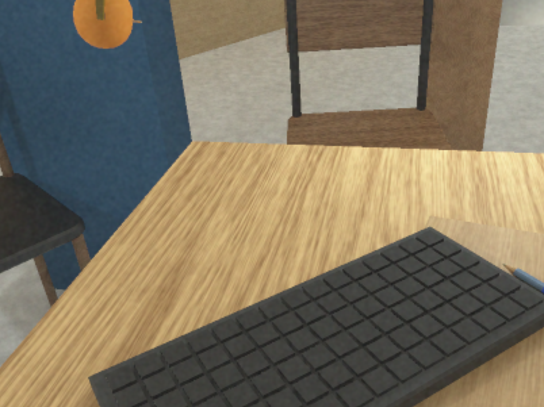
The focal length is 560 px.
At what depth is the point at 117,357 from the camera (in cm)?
39.9

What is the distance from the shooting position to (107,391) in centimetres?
35.3

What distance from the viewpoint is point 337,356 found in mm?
363

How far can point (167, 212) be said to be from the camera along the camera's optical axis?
0.570 metres

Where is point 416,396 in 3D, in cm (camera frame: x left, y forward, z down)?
(-8.7, 33.7, 11.7)

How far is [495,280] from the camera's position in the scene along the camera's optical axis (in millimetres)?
414

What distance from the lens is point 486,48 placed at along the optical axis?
1.760 metres

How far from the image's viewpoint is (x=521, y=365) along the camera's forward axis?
364 millimetres

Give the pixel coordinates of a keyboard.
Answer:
(313, 364)

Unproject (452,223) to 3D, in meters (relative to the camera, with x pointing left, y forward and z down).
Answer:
(-0.165, 0.513, 0.019)

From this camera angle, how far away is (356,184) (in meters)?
0.592
